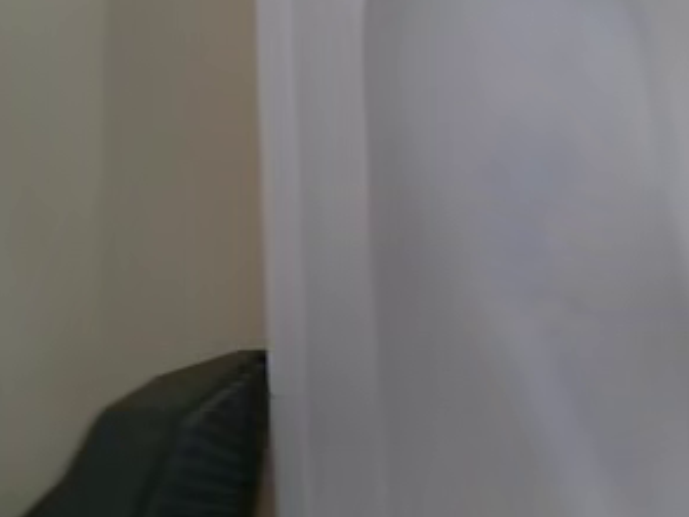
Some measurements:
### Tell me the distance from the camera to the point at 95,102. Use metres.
0.104

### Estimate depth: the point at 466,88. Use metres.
0.127

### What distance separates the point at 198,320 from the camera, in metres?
0.099

